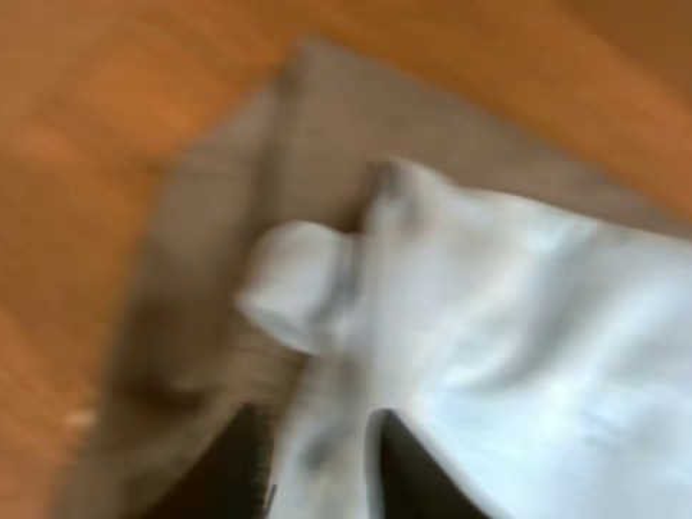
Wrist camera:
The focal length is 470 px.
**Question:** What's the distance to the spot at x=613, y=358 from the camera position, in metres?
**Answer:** about 0.212 metres

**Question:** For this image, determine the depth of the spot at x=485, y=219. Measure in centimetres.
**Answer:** about 22.5 centimetres

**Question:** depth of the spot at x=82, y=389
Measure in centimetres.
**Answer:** about 23.3 centimetres

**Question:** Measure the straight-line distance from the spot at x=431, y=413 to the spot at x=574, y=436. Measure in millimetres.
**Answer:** about 66 millimetres

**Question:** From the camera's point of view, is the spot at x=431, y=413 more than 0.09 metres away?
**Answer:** yes

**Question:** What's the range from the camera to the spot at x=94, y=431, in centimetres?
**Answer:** about 22.7 centimetres

